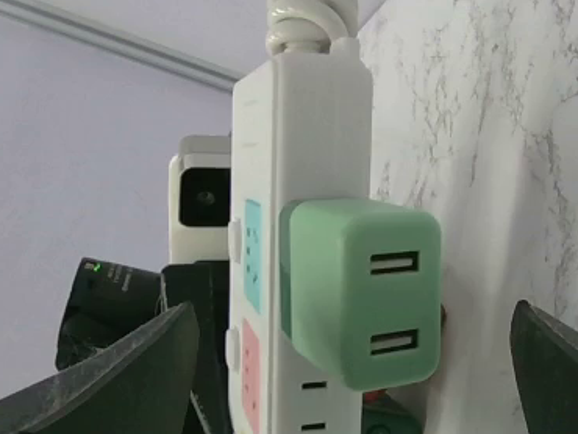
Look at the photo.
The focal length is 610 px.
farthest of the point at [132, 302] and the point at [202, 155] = point at [132, 302]
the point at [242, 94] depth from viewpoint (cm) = 22
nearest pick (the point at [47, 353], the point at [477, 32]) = point at [477, 32]
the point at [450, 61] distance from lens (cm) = 46
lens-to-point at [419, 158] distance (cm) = 47
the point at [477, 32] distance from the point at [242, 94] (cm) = 28
